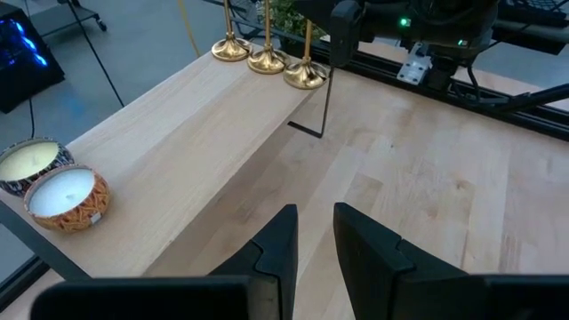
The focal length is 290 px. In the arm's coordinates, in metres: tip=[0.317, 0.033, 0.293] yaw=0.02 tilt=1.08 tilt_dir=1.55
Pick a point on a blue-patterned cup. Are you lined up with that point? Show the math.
Blue-patterned cup: at (38, 155)
Spot straight below the gripper: below the picture
Error right in the picture ≈ -0.248 m
Error up in the picture ≈ 0.135 m
Picture right, in the arm's axes = (cos(yaw), sin(yaw)) = (cos(0.02), sin(0.02)) = (1.000, 0.020)
Picture up, in the arm's axes = (-sin(yaw), cos(yaw)) = (-0.020, 1.000)
Move = error right × picture right + error up × picture up = -0.248 × (1.000, 0.020) + 0.135 × (-0.020, 1.000) = (-0.251, 0.130) m
Target = tip + move = (0.317, 0.033) + (-0.251, 0.130) = (0.066, 0.163) m
Length of the move = √((-0.251)² + 0.130²) = 0.283 m
Lined up (within 0.02 m)? 0.283 ≥ 0.02, so no
